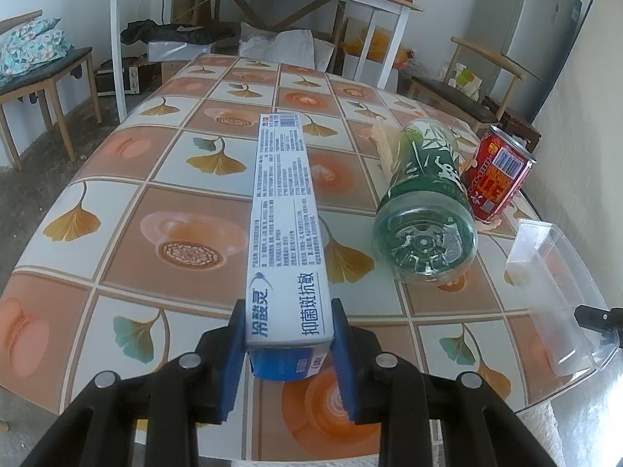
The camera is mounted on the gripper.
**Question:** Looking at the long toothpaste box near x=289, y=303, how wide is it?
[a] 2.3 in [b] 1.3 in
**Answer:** [b] 1.3 in

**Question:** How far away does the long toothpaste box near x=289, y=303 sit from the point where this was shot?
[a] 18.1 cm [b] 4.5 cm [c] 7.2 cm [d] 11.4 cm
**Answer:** [d] 11.4 cm

